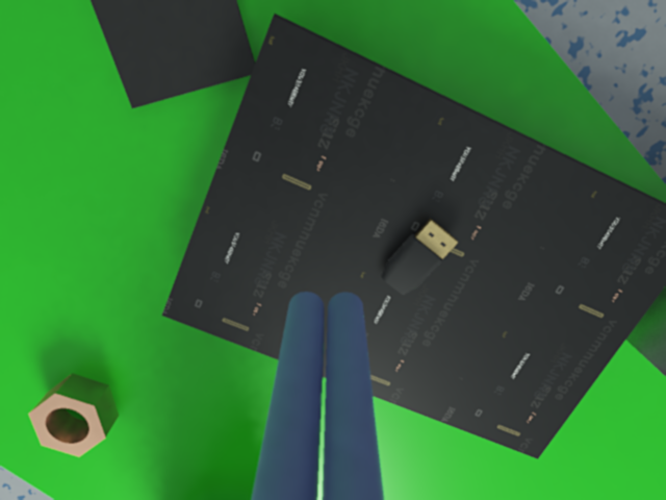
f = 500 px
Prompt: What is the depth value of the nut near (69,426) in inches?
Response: 10.0 inches

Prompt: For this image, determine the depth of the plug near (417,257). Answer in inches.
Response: 7.7 inches

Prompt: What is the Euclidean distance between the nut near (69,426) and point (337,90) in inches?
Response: 8.3 inches

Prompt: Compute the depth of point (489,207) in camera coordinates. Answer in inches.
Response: 7.8 inches

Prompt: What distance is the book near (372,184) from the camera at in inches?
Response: 7.6 inches

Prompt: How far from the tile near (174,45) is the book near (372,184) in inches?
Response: 3.7 inches

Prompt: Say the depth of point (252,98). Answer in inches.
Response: 7.2 inches

